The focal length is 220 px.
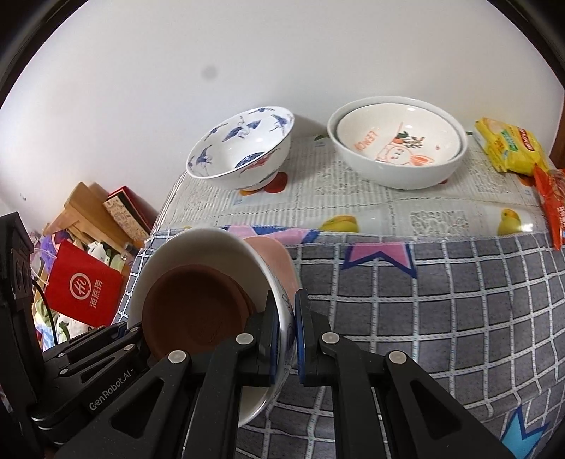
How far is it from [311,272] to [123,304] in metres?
0.333

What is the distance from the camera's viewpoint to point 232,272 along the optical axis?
5.33 inches

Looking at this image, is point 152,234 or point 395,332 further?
point 152,234

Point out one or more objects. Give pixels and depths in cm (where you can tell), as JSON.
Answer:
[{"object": "red bag", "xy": [84, 285]}, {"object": "brown bowl", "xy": [194, 310], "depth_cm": 12.0}]

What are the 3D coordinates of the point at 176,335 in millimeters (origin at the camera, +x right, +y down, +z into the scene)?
(-68, 59, 113)

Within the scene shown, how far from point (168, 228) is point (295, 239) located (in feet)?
0.835

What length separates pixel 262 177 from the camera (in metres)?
0.291

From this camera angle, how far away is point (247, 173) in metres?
0.266

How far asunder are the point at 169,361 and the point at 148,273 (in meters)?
0.092

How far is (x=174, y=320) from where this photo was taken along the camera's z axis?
11.6 cm

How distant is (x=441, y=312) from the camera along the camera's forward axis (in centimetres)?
16.6

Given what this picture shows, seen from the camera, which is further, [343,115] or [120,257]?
[120,257]

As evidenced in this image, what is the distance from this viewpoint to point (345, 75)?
0.886ft

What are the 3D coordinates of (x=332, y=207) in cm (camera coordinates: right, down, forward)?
(5.9, -4.3, 27.5)

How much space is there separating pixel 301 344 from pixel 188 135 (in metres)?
0.479

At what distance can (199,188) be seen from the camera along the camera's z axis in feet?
1.297

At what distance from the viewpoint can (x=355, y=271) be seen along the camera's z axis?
21.8 centimetres

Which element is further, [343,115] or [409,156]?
[343,115]
